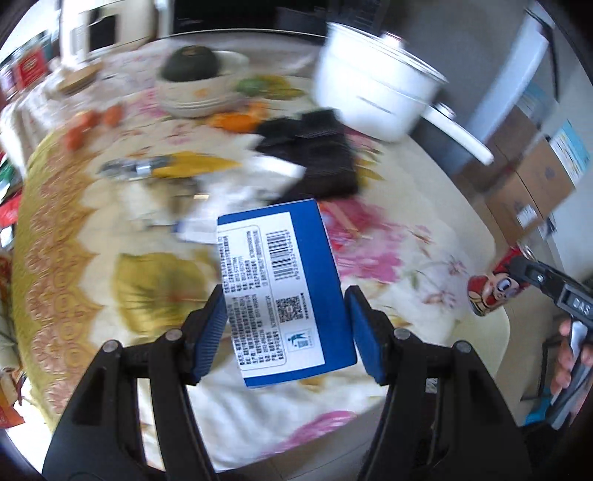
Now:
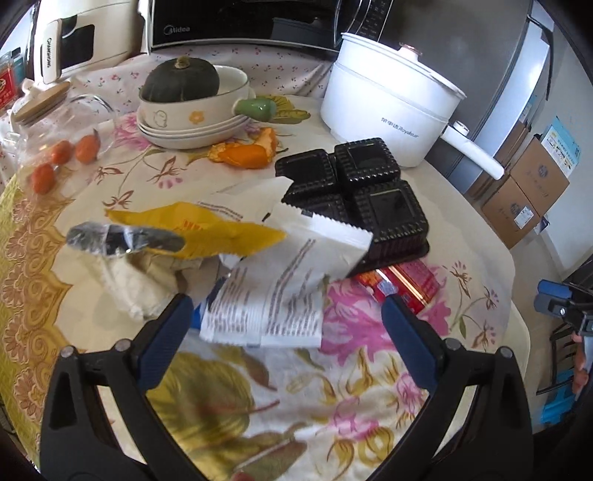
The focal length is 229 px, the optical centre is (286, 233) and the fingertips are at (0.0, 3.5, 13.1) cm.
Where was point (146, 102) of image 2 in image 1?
[161, 80]
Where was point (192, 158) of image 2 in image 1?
[197, 124]
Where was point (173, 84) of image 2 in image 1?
[183, 67]
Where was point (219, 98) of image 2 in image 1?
[221, 78]
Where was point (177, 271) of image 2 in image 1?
[175, 196]
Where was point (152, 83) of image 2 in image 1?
[167, 66]
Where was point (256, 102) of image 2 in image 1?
[248, 82]
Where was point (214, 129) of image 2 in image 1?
[215, 102]
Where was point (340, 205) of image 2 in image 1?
[291, 152]
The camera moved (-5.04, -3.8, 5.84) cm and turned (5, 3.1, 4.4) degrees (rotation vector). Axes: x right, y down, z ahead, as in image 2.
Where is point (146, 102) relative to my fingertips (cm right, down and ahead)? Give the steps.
Same point in image 1: (161, 80)
Lens distortion: too large to triangulate
Depth ≈ 19.2 cm
Right of the camera ≈ -16.0 cm
Down from the camera ≈ -15.0 cm
Offset = (right, down, depth) - fingertips = (-16.0, -15.0, 19.2) - (0.0, 3.5, 13.1) = (-16.0, -18.5, 6.1) cm
Is that point where the fingertips would close? no
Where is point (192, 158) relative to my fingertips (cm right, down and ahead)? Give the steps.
Same point in image 1: (197, 124)
Lens distortion: too large to triangulate
Depth ≈ 25.0 cm
Right of the camera ≈ -11.5 cm
Down from the camera ≈ -9.0 cm
Offset = (right, down, depth) - fingertips = (-11.5, -9.0, 25.0) - (0.0, 3.5, 13.1) = (-11.5, -12.5, 11.9) cm
Is that point where the fingertips would close? no
